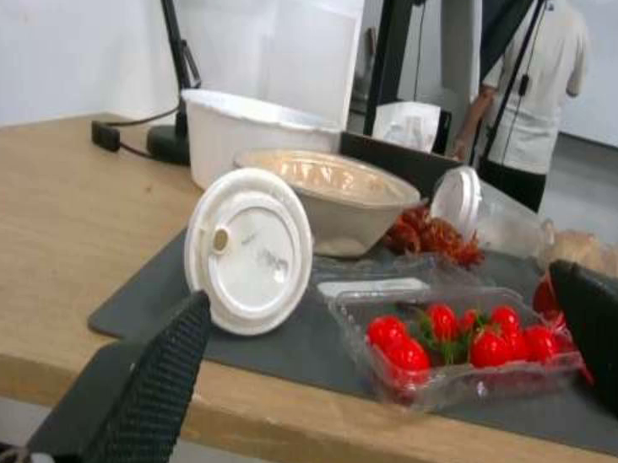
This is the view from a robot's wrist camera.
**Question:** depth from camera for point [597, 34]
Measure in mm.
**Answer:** 2201

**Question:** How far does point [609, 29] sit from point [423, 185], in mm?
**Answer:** 2246

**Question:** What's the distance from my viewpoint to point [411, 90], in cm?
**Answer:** 252.8

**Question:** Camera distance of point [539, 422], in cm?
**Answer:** 25.8

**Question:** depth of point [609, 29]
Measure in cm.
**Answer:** 219.1

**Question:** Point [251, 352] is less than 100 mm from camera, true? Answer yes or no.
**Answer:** No.

